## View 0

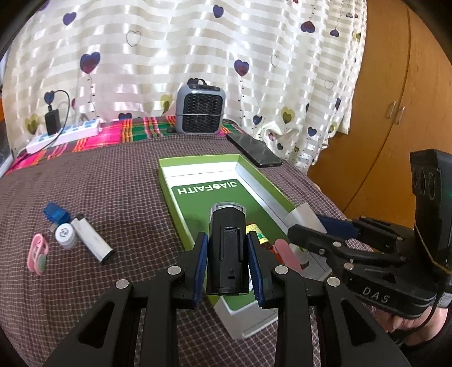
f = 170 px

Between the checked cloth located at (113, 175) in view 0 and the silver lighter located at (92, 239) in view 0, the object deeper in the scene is the checked cloth.
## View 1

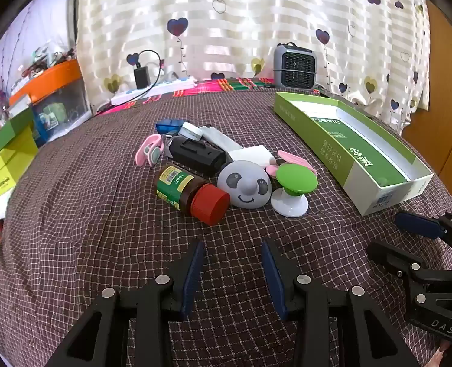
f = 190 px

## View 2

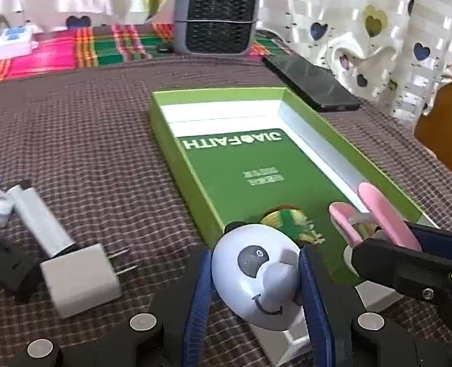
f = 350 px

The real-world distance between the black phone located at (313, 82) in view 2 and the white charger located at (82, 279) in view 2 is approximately 39 centimeters.
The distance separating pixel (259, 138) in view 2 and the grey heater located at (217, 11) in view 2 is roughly 21 centimeters.
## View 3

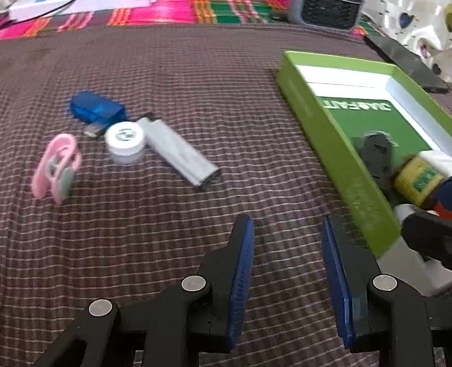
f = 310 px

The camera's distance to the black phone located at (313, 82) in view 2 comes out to 45 centimeters.
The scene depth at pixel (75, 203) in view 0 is 18 centimeters.
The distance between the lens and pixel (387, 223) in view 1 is 12 centimeters.
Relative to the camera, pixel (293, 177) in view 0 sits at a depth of 36 centimeters.
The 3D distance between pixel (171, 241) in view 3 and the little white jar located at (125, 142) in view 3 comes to 7 centimeters.
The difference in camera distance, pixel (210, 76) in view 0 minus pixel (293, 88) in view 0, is -11 centimeters.
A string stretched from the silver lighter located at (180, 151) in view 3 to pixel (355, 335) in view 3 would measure 17 centimeters.
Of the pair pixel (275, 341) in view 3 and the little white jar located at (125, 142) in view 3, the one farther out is the little white jar located at (125, 142) in view 3.
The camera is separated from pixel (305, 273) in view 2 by 10 centimeters.
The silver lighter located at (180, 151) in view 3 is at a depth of 21 centimeters.
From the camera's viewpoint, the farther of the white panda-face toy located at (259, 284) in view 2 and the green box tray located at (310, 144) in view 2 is the green box tray.
